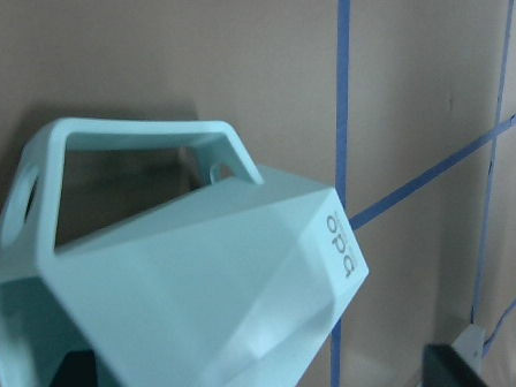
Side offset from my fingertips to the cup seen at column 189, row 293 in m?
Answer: 0.019 meters left or so.
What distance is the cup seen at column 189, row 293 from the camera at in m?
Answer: 0.131 meters from the camera.
